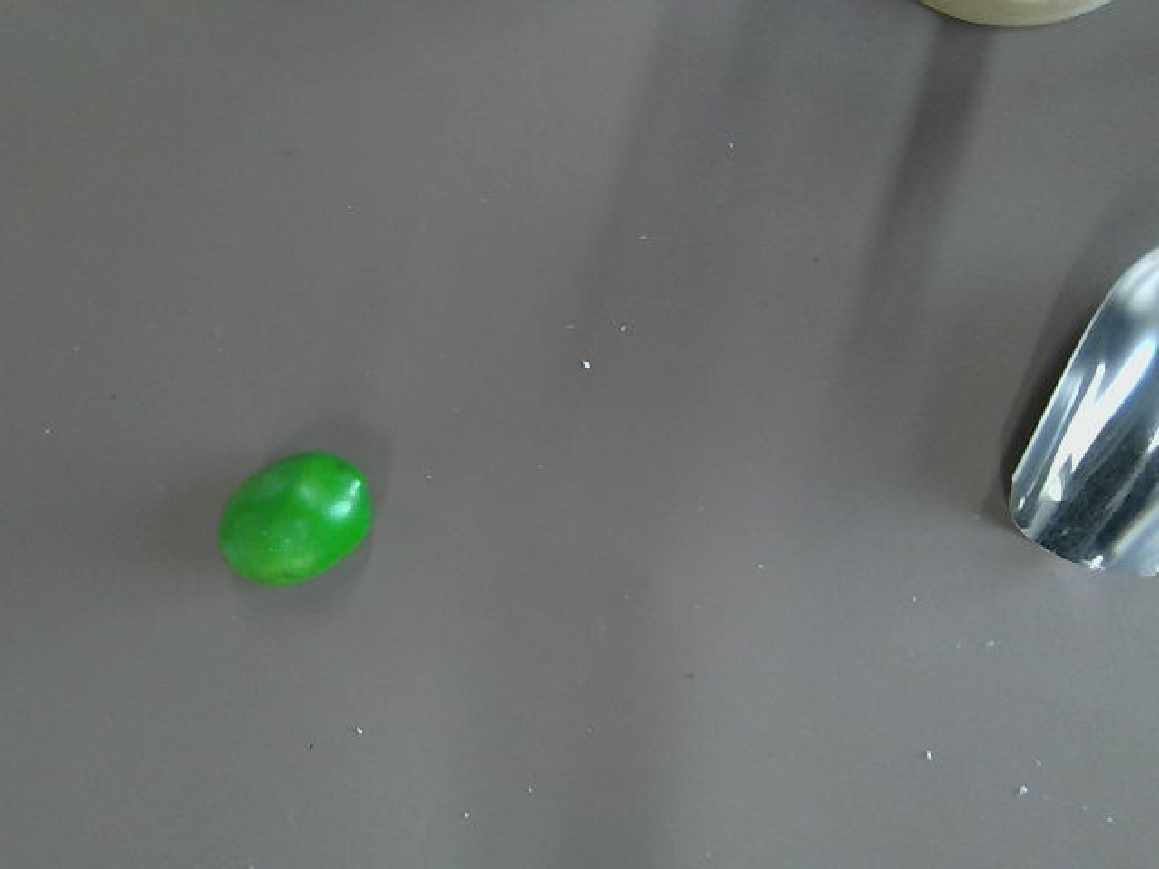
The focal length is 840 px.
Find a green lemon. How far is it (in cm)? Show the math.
Pixel: (296, 516)
Opposite edges: (223, 555), (365, 484)
Size in the image = sqrt((365 - 223)^2 + (555 - 484)^2) = 159 px
Physical size ≈ 6.8 cm
Depth = focal length * physical size / size in the image = 840 * 6.8 / 159 = 35.9 cm
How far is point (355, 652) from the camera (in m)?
0.390
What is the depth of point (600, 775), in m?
0.375
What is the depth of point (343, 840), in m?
0.388
